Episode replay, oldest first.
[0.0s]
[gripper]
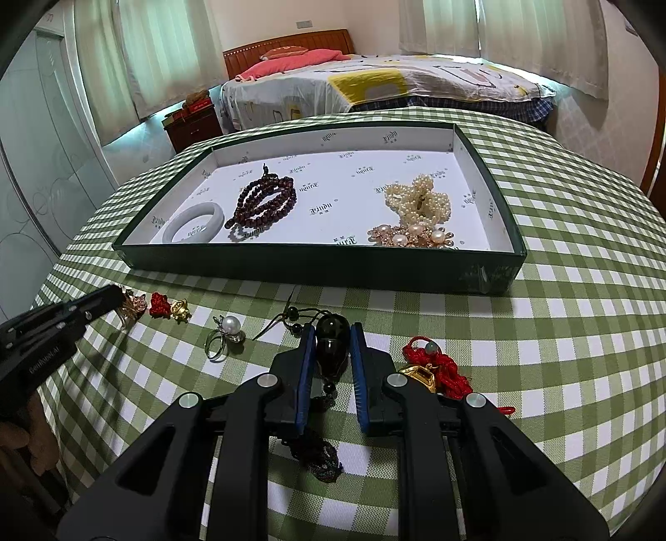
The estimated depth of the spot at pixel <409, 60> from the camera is 101.4 cm.
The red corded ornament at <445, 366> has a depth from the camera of 10.1 cm.
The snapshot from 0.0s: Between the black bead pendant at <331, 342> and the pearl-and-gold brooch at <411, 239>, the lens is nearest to the black bead pendant.
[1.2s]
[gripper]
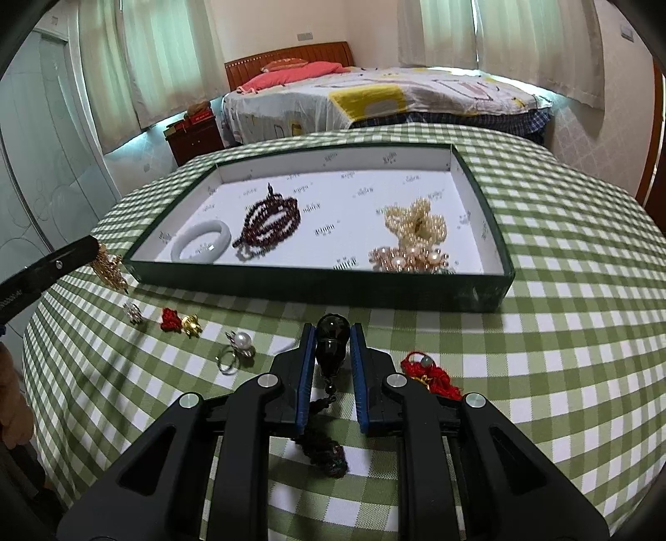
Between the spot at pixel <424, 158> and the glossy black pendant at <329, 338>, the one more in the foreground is the glossy black pendant at <329, 338>.
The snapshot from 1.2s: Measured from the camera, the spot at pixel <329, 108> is 52.4 cm away.
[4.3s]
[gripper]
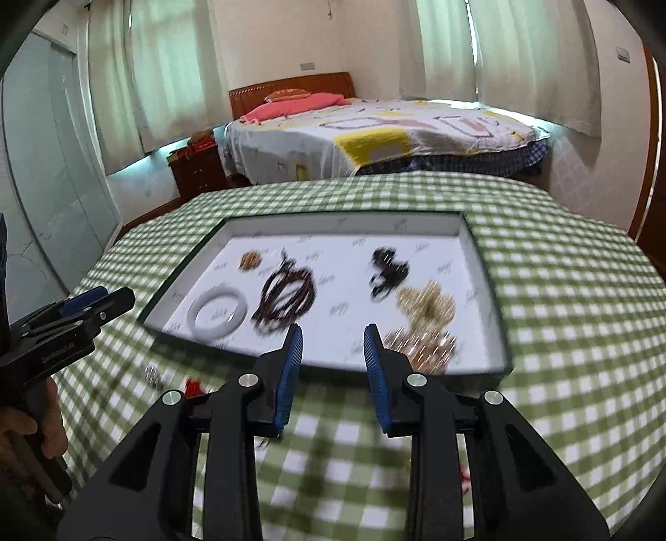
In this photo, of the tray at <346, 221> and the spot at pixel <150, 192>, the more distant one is the spot at pixel <150, 192>.
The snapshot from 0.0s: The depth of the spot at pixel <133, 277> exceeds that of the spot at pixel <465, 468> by 15.5 cm.
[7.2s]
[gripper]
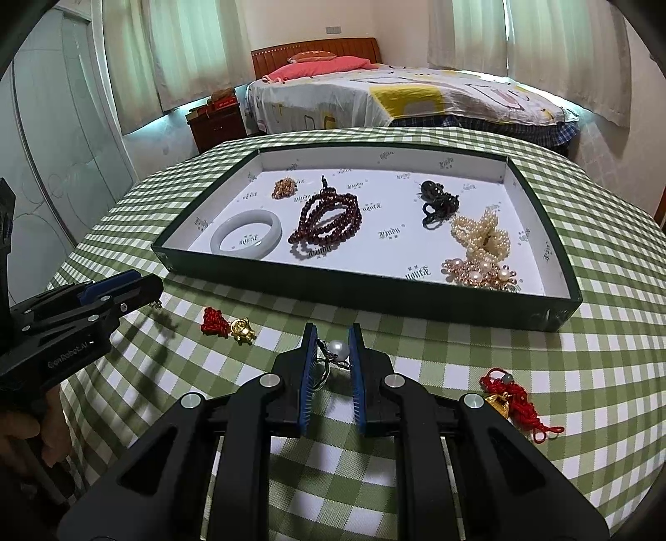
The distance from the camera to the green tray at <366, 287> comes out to 14.0 cm.
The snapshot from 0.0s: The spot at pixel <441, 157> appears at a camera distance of 24.7 cm.
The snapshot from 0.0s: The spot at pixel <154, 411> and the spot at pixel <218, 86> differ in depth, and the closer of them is the spot at pixel <154, 411>.
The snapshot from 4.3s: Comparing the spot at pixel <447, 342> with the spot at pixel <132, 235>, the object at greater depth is the spot at pixel <132, 235>.
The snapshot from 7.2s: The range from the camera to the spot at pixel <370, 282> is 13.6 cm.
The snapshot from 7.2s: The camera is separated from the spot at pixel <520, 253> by 17.2 cm.
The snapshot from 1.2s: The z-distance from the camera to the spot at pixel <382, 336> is 14.7 cm.
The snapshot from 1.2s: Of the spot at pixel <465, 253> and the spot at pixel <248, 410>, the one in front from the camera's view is the spot at pixel <248, 410>.
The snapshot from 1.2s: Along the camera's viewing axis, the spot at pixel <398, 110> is 58.2 cm out.
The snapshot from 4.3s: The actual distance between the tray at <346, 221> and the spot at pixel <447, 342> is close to 19.8 cm.
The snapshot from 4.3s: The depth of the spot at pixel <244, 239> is 36.6 cm.
